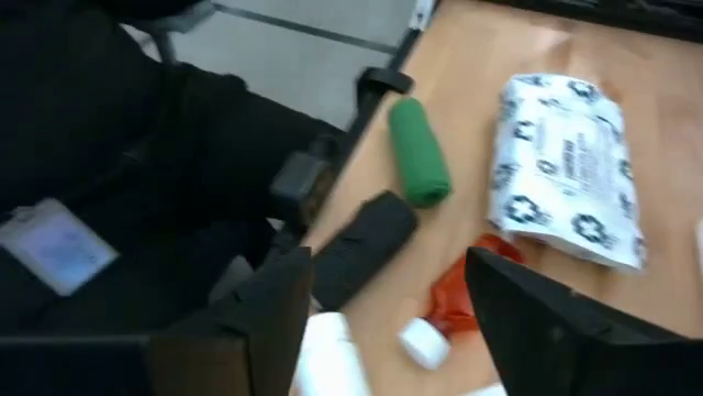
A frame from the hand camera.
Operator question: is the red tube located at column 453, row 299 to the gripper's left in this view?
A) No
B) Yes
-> A) No
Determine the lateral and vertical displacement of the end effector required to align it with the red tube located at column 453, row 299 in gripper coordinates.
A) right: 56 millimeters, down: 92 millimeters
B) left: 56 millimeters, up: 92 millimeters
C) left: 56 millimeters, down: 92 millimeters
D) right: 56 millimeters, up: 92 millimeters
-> A) right: 56 millimeters, down: 92 millimeters
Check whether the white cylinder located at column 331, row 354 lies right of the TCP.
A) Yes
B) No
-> B) No
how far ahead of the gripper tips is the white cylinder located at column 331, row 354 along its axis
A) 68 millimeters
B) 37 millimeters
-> A) 68 millimeters
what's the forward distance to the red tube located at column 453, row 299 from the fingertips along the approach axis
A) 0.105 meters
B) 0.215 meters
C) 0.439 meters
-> A) 0.105 meters
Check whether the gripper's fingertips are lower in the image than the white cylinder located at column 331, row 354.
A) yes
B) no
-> B) no
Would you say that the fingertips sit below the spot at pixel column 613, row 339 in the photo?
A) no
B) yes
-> A) no
